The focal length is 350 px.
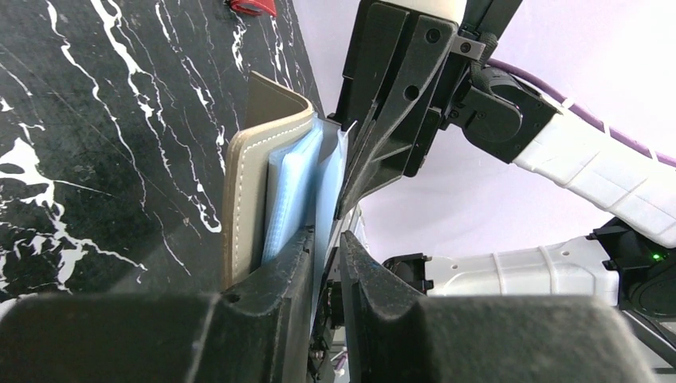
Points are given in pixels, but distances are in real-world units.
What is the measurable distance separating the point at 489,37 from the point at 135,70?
253mm

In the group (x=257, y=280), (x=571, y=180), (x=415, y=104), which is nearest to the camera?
(x=257, y=280)

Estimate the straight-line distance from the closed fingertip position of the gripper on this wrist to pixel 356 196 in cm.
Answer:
5.3

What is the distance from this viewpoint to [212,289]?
26.8 centimetres

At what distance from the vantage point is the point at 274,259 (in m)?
0.105

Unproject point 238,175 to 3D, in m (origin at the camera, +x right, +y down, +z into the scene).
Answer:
(-0.026, -0.005, 0.096)

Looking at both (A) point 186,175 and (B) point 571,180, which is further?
(B) point 571,180

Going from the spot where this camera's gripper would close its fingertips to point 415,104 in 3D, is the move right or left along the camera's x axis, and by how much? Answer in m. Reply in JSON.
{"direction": "right", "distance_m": 0.055}

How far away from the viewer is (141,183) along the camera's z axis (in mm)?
219

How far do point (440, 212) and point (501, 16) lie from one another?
0.489 m

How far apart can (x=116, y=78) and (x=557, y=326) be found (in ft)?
0.827

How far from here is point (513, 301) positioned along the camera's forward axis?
3.3cm

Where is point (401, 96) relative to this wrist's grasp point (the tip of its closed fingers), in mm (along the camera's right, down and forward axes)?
(42, -73, 45)

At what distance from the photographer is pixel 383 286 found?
0.084 m

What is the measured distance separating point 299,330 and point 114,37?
225 mm

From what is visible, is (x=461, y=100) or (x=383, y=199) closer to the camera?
(x=461, y=100)

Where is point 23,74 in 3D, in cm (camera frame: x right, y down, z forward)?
(-14.7, -5.7, 16.3)

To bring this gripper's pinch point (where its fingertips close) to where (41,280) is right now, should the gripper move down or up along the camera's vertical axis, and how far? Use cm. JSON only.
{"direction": "down", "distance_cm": 2.2}

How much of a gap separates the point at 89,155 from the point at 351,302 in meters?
0.182

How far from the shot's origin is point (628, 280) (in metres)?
0.345

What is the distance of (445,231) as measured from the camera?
72.2cm

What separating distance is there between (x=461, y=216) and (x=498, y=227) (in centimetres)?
7.4

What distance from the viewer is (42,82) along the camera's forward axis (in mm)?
170

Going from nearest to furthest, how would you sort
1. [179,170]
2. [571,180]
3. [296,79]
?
[179,170] → [571,180] → [296,79]

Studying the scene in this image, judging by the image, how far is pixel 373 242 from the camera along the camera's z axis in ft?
2.572

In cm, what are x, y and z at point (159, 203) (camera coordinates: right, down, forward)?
(-11.6, 0.6, 23.1)

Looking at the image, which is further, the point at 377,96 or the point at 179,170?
the point at 179,170
